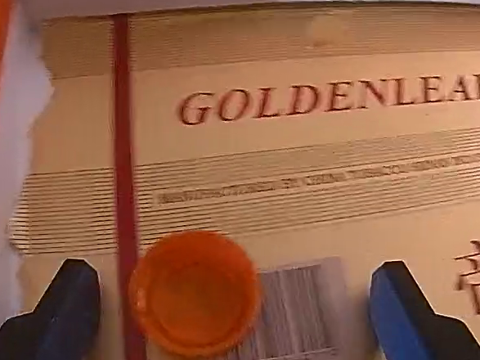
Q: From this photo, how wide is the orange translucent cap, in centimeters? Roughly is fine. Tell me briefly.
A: The width across the orange translucent cap works out to 3 cm.
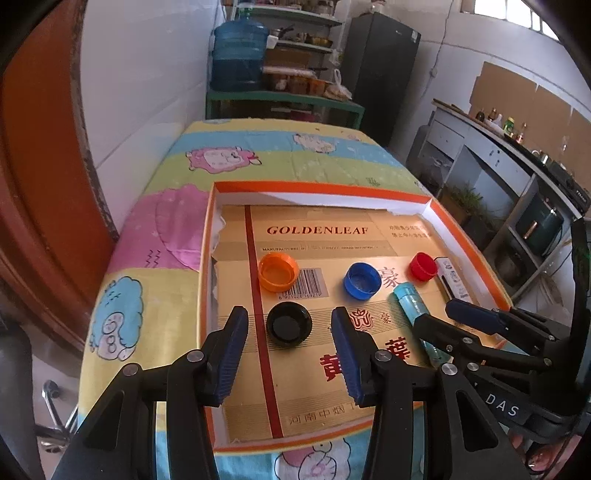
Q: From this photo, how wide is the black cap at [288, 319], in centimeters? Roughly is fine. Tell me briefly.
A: The width across the black cap at [288, 319] works out to 3 cm.
